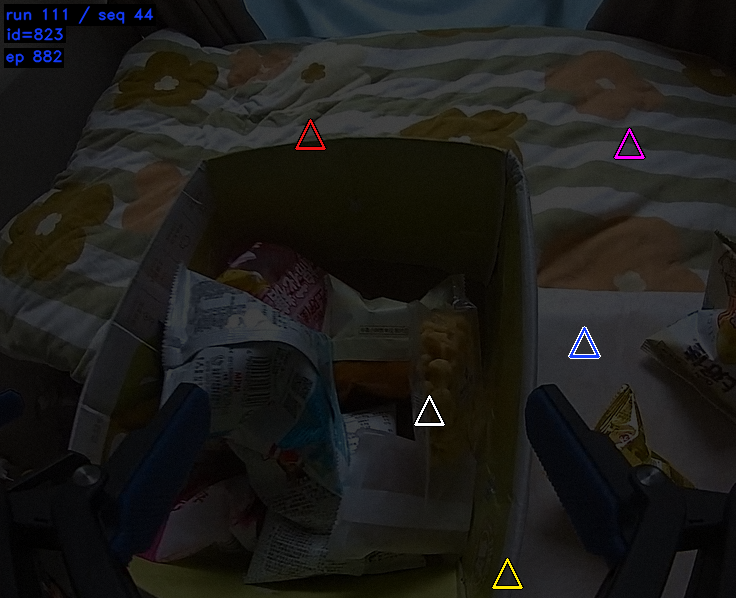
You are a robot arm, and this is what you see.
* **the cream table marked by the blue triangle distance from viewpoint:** 30cm
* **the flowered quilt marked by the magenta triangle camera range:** 62cm
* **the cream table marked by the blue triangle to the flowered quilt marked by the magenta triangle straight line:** 57cm
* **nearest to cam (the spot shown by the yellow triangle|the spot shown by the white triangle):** the spot shown by the yellow triangle
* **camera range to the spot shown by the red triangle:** 84cm
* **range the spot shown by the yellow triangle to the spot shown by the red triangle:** 87cm
